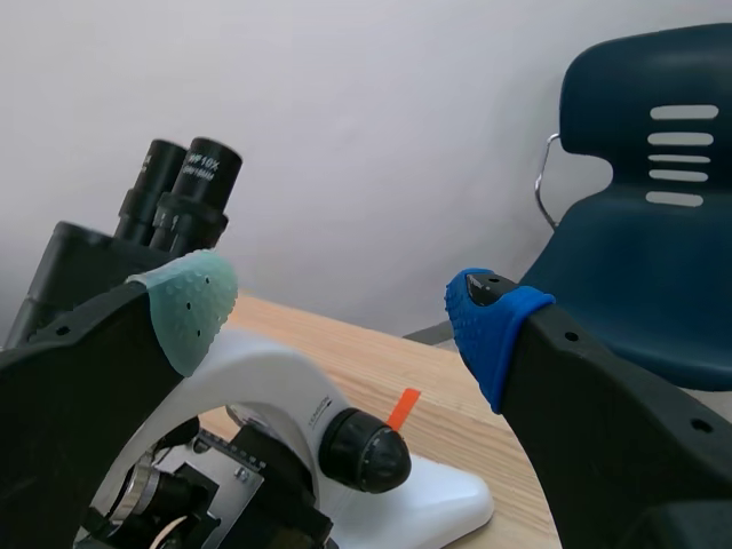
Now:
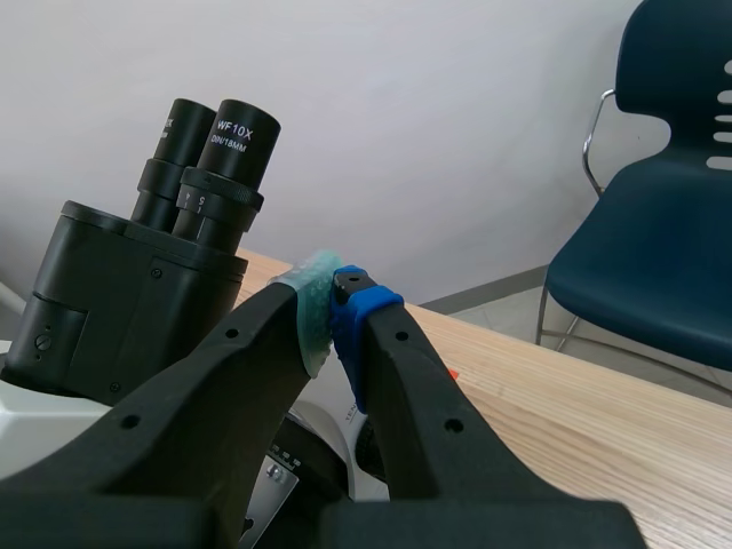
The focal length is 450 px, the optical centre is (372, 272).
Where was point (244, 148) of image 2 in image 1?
[211, 176]
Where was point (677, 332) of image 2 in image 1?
[629, 352]
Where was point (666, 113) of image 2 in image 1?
[606, 154]
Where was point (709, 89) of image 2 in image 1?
[640, 132]
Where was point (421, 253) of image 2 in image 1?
[390, 290]
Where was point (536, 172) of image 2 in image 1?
[495, 209]
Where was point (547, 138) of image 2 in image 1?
[502, 179]
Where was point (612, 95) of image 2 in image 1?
[557, 138]
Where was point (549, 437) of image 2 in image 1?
[504, 446]
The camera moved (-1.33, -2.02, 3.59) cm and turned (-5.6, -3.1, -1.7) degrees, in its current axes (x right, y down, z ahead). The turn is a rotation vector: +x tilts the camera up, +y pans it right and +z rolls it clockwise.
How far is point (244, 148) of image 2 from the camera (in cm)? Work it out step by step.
Same point in image 1: (211, 176)
Lens distortion: small
Corrected for the turn = (211, 176) rotated by (5.6, 3.1, 1.7) degrees = (238, 127)
Shift in y = 127 - 148 = -21 px
Pixels from centre = 127 - 272 = -145 px
Depth = (focal length · move down - pixels from centre · move ahead) / shift = (450 · (-2.02) - (-145) · 3.59) / (-21) = (-909 - (-520.55)) / (-21) = -388.45 / (-21) = 18.5 cm
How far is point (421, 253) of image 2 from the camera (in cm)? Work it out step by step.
Same point in image 1: (390, 290)
Lens distortion: small
Corrected for the turn = (390, 290) rotated by (5.6, 3.1, 1.7) degrees = (415, 247)
Shift in x = 415 - 421 = -6 px, too small to triangulate
Estimated depth ≈ 130.7 cm
